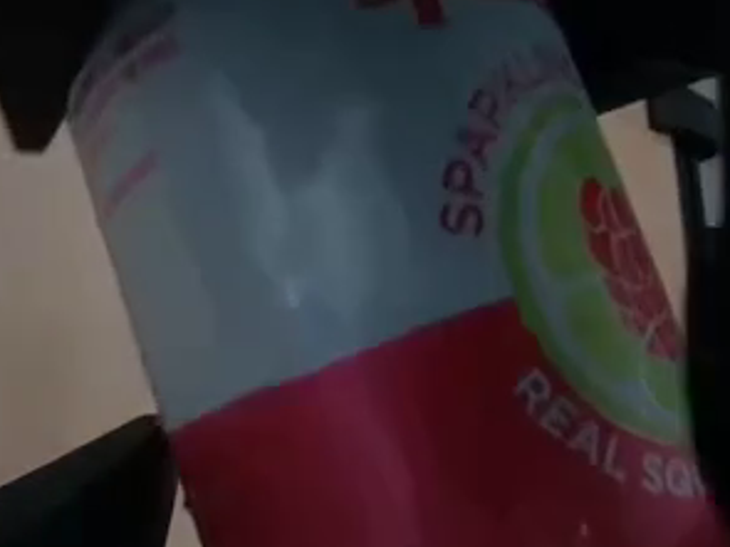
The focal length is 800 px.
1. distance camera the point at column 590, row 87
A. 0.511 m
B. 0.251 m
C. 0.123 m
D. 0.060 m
C
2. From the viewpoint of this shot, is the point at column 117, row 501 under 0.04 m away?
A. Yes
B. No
B
